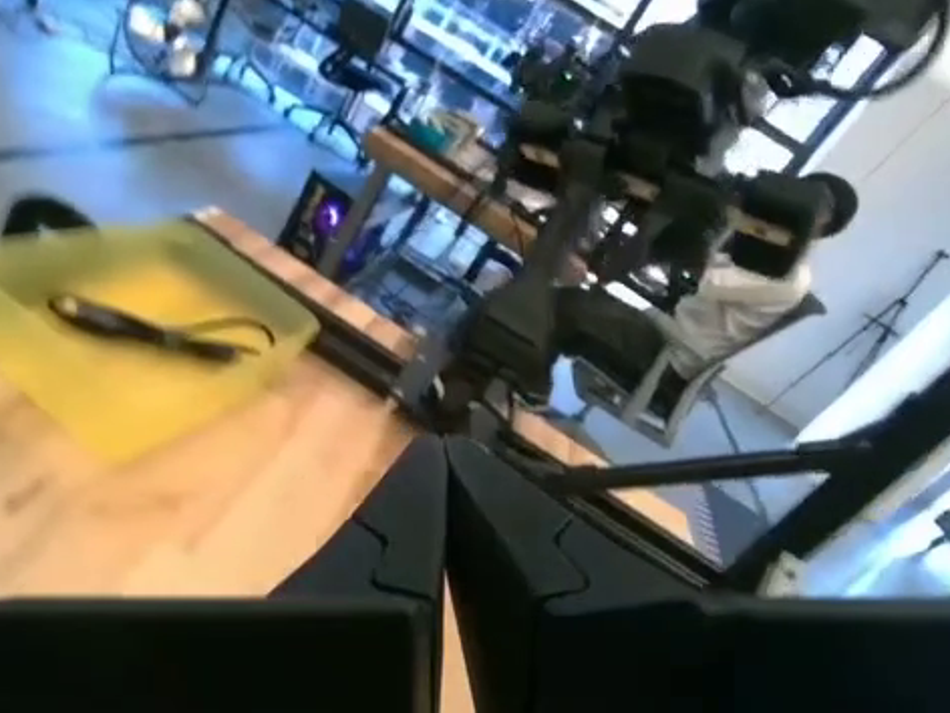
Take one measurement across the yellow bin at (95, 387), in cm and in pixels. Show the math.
Real span ≈ 21.3 cm
Edge pixels: (31, 238), (231, 407)
Span in the image = sqrt((231 - 31)^2 + (407 - 238)^2) = 262 px
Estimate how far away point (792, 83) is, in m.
0.373
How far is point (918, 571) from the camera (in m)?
3.746
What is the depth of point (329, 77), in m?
4.689
